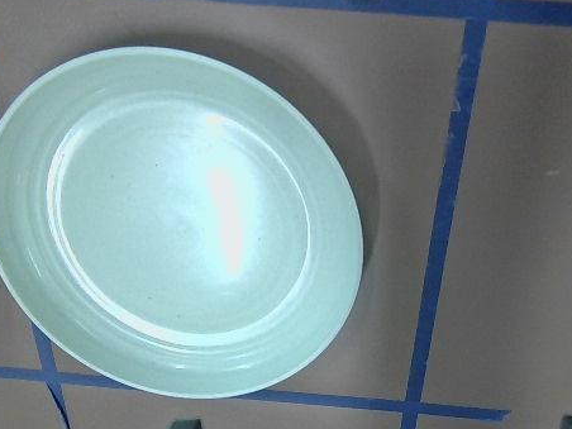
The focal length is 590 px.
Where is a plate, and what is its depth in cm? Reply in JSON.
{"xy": [171, 215], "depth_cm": 31.6}
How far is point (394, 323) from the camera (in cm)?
34.8
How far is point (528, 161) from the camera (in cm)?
29.5
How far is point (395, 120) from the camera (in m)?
0.289
